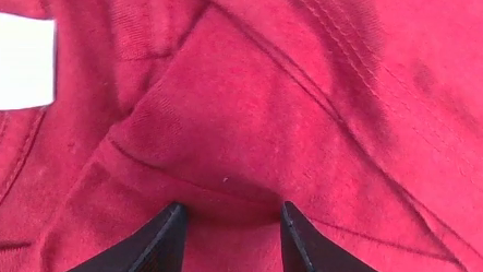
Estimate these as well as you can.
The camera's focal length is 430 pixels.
For a narrow frame that holds only half the photo, right or left, which half should go in so the part of the red cloth at (370, 57) is included? Right.
Suppose a half-photo thumbnail must exclude the part of the red cloth at (370, 57). Which half, left or right, should it show? Left.
